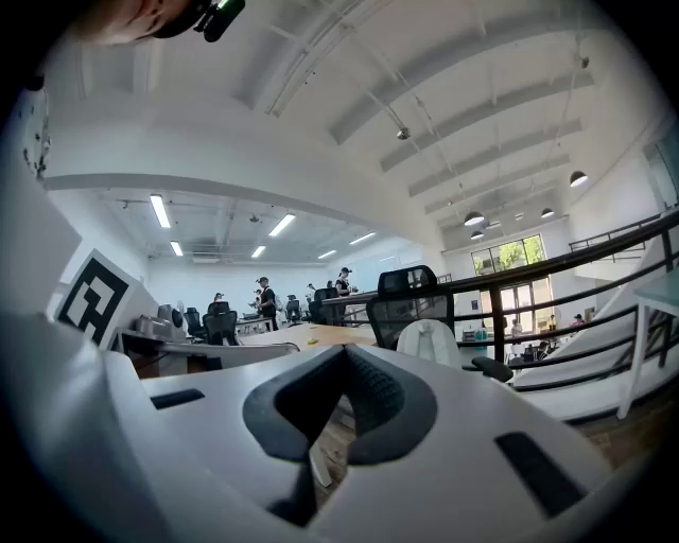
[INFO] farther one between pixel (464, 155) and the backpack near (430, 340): pixel (464, 155)
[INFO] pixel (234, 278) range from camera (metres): 5.03
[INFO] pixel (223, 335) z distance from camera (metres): 1.87
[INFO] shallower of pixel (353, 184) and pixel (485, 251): pixel (353, 184)
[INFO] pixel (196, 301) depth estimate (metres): 4.06
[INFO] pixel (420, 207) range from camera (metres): 4.90
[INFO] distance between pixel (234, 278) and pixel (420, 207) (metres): 6.86
